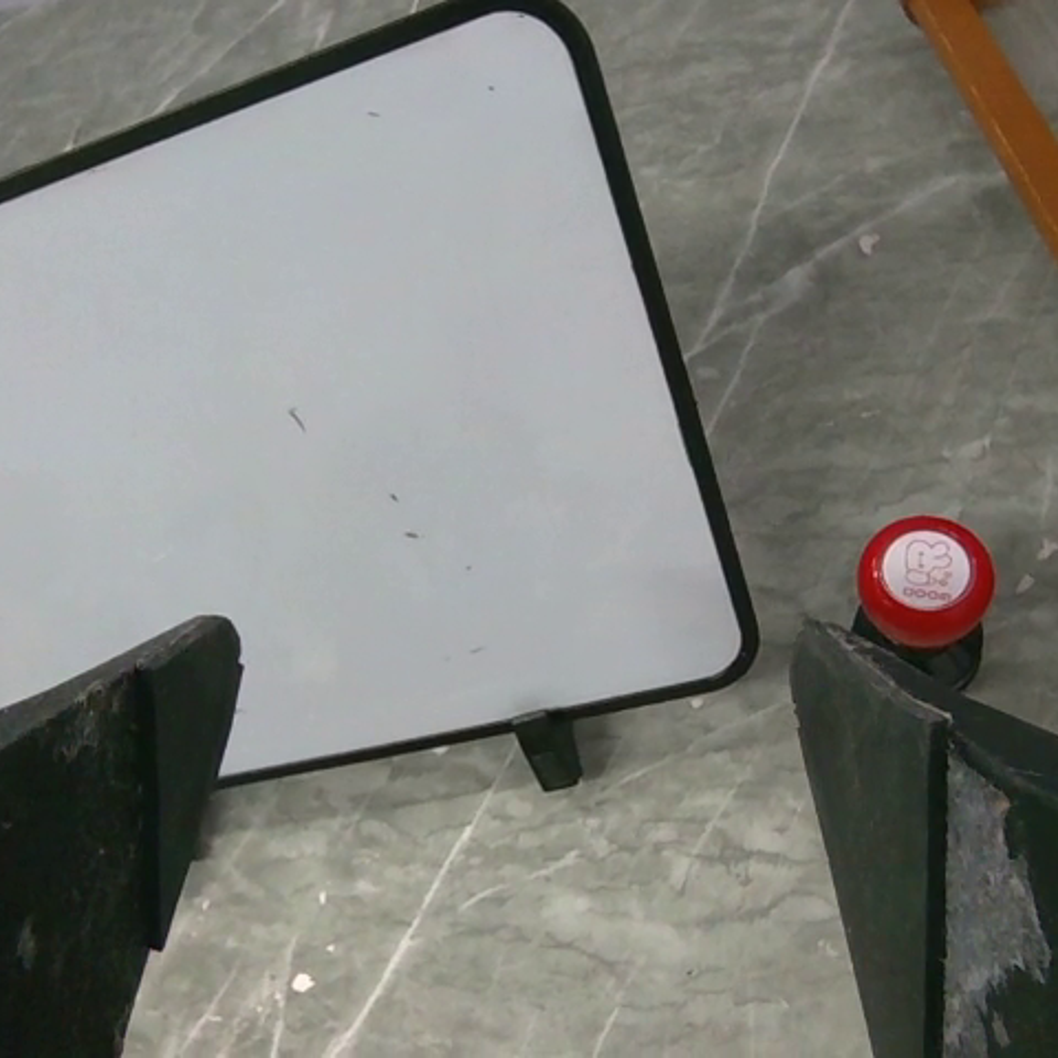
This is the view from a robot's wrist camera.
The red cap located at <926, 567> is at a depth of 26 cm.
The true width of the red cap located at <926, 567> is 3 cm.
